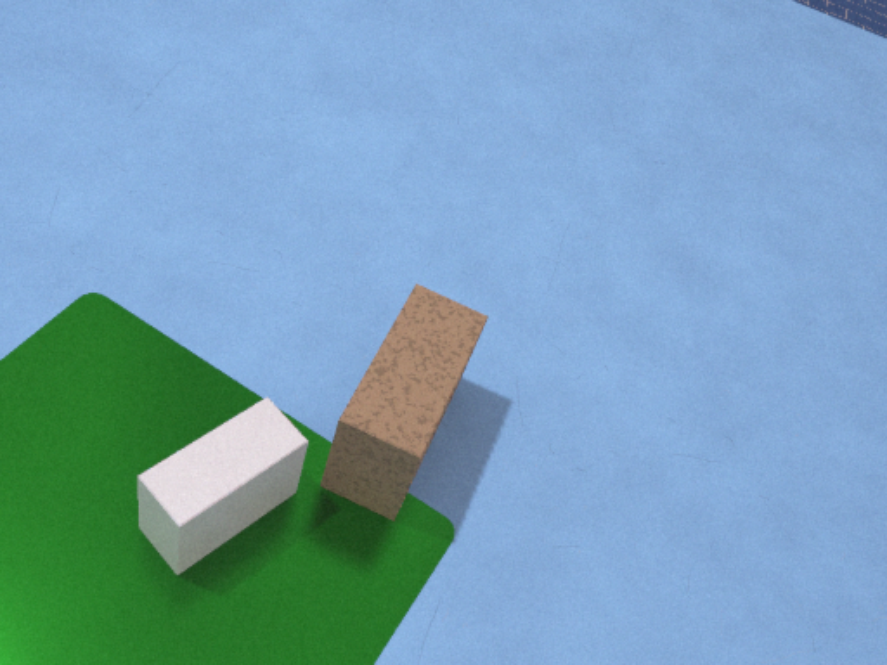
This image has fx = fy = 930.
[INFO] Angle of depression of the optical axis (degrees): 50
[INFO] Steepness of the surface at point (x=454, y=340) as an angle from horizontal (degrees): 0
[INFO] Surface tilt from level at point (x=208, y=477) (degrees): 0
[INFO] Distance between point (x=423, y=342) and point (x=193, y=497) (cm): 14.8
